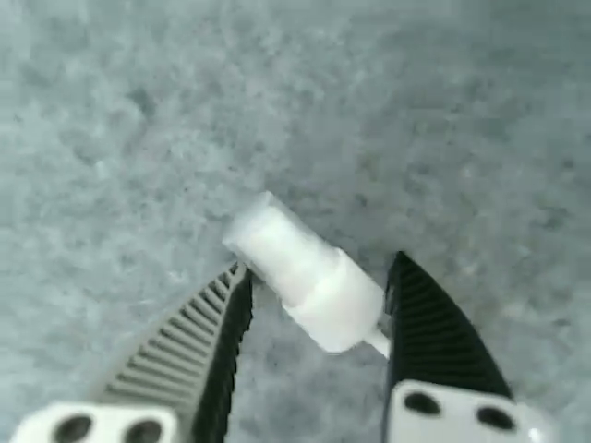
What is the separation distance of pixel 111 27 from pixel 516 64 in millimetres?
90

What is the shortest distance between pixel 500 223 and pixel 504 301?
0.026m

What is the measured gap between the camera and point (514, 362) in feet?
0.439

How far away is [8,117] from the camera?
10.2 centimetres

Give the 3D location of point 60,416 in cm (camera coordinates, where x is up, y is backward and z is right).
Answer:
(-3.2, -7.1, -4.0)

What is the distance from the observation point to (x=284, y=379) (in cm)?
13.9

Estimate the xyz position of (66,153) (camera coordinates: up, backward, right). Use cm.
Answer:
(1.8, -10.6, -5.8)

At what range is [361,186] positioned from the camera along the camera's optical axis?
10.8 cm

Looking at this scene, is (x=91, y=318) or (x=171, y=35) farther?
(x=91, y=318)

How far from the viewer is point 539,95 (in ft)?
0.316

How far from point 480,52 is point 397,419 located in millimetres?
78

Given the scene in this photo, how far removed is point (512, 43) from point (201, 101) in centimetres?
7.1

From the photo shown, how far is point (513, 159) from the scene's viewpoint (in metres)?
0.104

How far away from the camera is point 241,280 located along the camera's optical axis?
11.5 centimetres

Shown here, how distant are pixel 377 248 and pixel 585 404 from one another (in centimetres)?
10.0

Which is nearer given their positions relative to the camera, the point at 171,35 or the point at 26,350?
the point at 171,35

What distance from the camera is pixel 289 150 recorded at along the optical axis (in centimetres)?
10.4

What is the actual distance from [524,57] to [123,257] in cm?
11.3

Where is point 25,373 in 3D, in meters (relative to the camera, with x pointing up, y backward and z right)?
(-0.049, -0.138, -0.089)

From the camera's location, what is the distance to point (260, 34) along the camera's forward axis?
0.092 m
